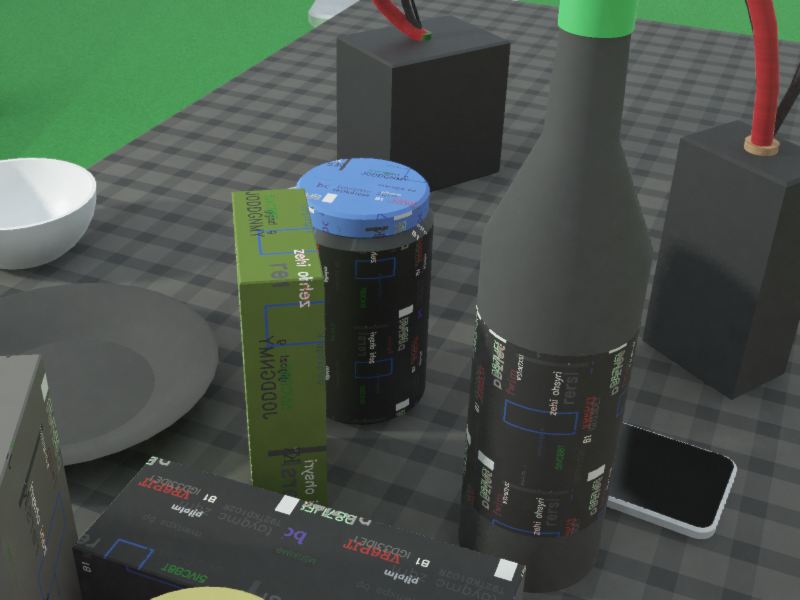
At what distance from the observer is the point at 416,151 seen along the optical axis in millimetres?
876

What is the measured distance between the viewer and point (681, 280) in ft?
2.206

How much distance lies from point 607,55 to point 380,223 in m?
0.193

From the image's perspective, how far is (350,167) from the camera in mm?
607

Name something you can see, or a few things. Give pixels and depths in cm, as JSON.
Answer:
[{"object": "jar", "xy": [372, 284], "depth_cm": 57.6}, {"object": "bottle", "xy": [558, 318], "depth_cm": 43.7}]

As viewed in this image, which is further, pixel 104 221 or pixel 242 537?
pixel 104 221

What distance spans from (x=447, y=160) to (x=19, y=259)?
36.6 centimetres

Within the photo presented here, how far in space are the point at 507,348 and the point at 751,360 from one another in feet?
0.876

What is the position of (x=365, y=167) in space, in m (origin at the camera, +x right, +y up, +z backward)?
(-0.020, 0.078, -0.608)

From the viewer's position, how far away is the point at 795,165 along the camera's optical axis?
1.983 ft

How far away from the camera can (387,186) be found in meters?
0.587

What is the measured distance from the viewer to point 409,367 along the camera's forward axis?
2.041ft

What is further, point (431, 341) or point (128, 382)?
point (431, 341)

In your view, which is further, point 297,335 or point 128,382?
point 128,382

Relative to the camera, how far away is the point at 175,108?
2.882 metres

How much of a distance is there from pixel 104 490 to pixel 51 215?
32.5 centimetres

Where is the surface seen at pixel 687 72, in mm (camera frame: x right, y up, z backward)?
(333, 263, -1188)

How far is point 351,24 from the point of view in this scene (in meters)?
1.303
